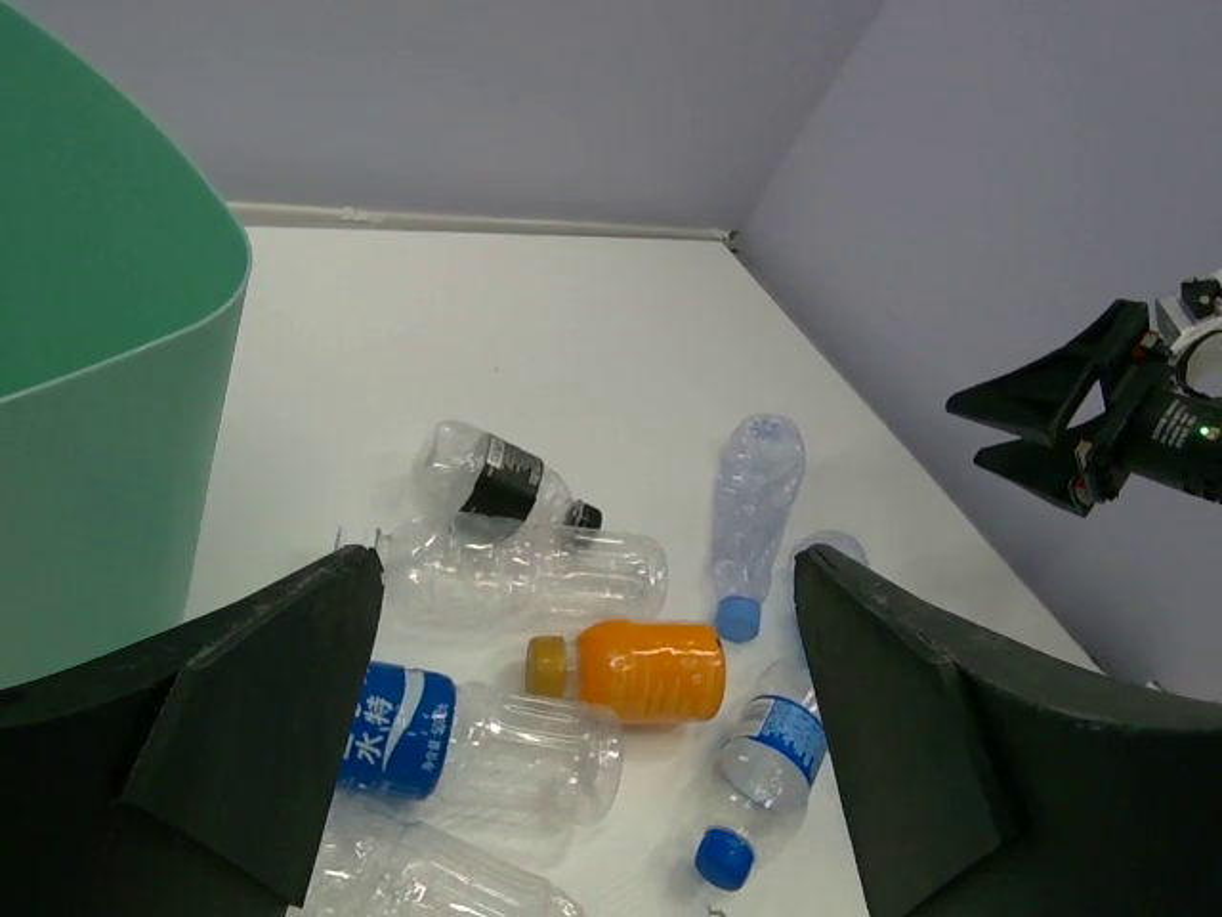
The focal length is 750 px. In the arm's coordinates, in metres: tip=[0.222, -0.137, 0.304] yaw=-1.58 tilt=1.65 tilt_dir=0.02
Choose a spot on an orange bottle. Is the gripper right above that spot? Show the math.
Orange bottle: pixel (652, 669)
Spot straight below the gripper: (346, 913)
Gap right in the image ≈ 0.138 m
Gap up in the image ≈ 0.130 m
Image right, in the arm's axes = (cos(yaw), sin(yaw)) = (cos(-1.58), sin(-1.58)) = (-0.009, -1.000)
Image up, in the arm's axes = (-sin(yaw), cos(yaw)) = (1.000, -0.009)
Move = gap right × image right + gap up × image up = 0.138 × (-0.009, -1.000) + 0.130 × (1.000, -0.009) = (0.129, -0.139) m
Goal = tip + move = (0.222, -0.137) + (0.129, -0.139) = (0.351, -0.276) m
Distance to move = √(0.129² + (-0.139)²) = 0.190 m
Lined up (within 0.02 m)? 0.190 ≥ 0.02, so no
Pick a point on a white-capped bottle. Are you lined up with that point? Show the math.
White-capped bottle: pixel (472, 746)
Spot straight below the gripper: (346, 913)
Gap right in the image ≈ 0.049 m
Gap up in the image ≈ 0.090 m
Image right, in the arm's axes = (cos(yaw), sin(yaw)) = (cos(-1.58), sin(-1.58)) = (-0.009, -1.000)
Image up, in the arm's axes = (-sin(yaw), cos(yaw)) = (1.000, -0.009)
Move = gap right × image right + gap up × image up = 0.049 × (-0.009, -1.000) + 0.090 × (1.000, -0.009) = (0.090, -0.050) m
Goal = tip + move = (0.222, -0.137) + (0.090, -0.050) = (0.312, -0.187) m
Distance to move = √(0.090² + (-0.050)²) = 0.103 m
Lined up (within 0.02 m)? 0.103 ≥ 0.02, so no
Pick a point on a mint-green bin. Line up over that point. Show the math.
Mint-green bin: pixel (125, 258)
Spot straight below the gripper: (346, 913)
Gap right in the image ≈ -0.151 m
Gap up in the image ≈ 0.157 m
Image right, in the arm's axes = (cos(yaw), sin(yaw)) = (cos(-1.58), sin(-1.58)) = (-0.009, -1.000)
Image up, in the arm's axes = (-sin(yaw), cos(yaw)) = (1.000, -0.009)
Move = gap right × image right + gap up × image up = -0.151 × (-0.009, -1.000) + 0.157 × (1.000, -0.009) = (0.158, 0.150) m
Goal = tip + move = (0.222, -0.137) + (0.158, 0.150) = (0.380, 0.013) m
Distance to move = √(0.158² + 0.150²) = 0.218 m
Lined up to begin with (within 0.02 m)? 0.218 ≥ 0.02, so no
